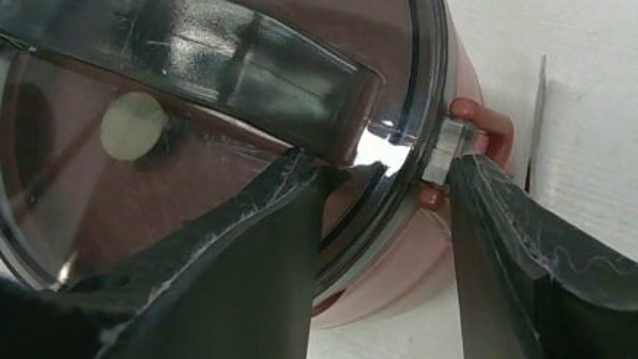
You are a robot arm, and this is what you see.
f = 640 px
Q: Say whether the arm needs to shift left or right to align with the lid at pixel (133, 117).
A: left
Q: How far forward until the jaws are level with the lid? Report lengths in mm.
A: 24 mm
